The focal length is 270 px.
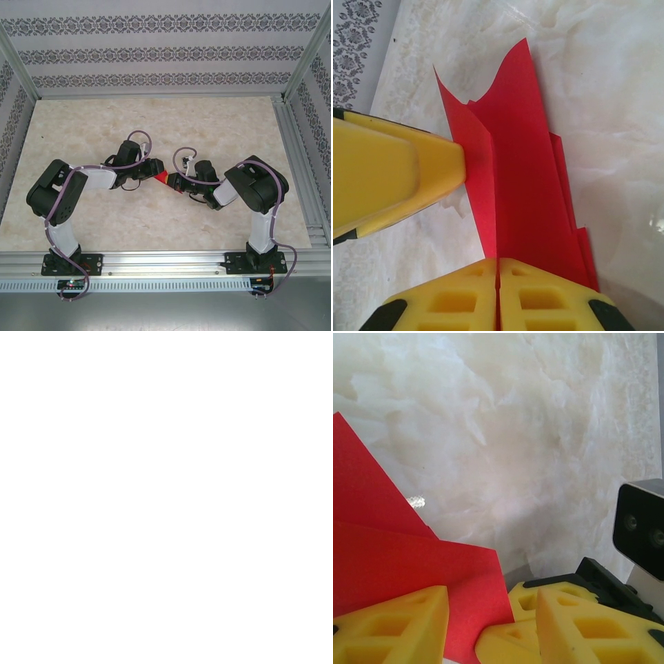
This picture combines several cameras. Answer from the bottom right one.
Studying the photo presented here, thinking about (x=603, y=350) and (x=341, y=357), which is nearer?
(x=341, y=357)

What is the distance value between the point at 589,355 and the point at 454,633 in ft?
0.87

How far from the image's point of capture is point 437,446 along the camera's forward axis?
0.416ft

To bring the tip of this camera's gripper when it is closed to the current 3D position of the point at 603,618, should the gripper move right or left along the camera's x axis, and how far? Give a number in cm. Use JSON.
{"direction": "right", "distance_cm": 2.9}

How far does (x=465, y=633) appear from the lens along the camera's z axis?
0.11 metres

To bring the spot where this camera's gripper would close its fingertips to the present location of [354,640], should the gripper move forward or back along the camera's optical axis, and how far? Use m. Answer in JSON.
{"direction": "back", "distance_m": 0.036}

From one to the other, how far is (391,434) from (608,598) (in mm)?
131

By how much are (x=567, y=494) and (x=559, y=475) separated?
0.02 meters

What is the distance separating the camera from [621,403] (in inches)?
12.88

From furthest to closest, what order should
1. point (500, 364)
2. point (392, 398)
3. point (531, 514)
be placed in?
1. point (531, 514)
2. point (500, 364)
3. point (392, 398)

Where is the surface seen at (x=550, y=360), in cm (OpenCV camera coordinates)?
(3.9, -10.4, 20.5)

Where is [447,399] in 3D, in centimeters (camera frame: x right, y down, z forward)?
(-2.5, -4.8, 13.2)

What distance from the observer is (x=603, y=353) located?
287mm

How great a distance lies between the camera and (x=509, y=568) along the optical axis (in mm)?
166

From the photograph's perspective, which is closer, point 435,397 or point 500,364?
point 435,397

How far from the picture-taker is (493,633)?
0.11m

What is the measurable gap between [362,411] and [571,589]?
0.12 metres

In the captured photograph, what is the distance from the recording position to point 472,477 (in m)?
0.14

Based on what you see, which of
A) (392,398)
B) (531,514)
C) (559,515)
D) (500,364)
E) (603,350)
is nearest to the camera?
(392,398)

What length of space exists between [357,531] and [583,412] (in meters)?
0.22

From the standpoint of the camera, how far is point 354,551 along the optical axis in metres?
0.08

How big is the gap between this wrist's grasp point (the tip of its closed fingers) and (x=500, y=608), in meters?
0.02

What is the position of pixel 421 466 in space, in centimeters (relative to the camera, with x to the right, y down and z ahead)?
(-3.4, -1.4, 12.1)

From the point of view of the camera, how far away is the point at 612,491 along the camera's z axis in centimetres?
30.2

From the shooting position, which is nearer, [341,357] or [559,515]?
[341,357]

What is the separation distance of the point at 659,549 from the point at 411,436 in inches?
4.67

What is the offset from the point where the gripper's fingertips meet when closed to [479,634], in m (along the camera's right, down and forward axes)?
(-0.006, 0.022, 0.020)
